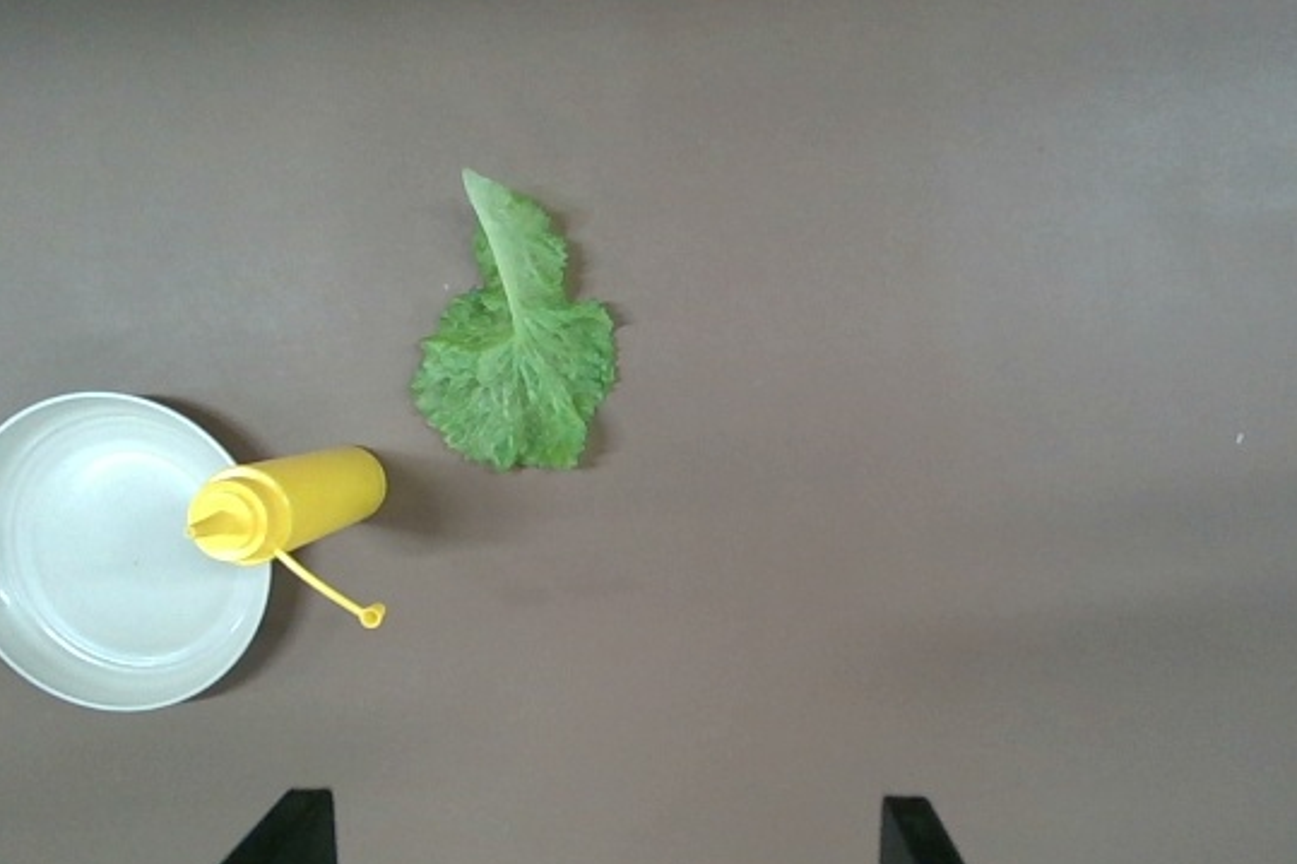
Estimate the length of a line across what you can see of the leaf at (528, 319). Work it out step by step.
True size ≈ 14.5 cm
Endpoints: (492, 464), (552, 226)
Size in the image = √((552 - 492)² + (464 - 226)²) = 245 px
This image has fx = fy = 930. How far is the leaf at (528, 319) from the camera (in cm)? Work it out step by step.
Depth = focal length · true size / size in the image = 930 · 14.5 / 245 = 55.0 cm
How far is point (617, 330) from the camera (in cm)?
55.5
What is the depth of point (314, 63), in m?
0.541
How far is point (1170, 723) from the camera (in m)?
0.572
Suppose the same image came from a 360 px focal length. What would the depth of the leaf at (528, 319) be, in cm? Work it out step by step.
Depth = focal length · true size / size in the image = 360 · 14.5 / 245 = 21.3 cm
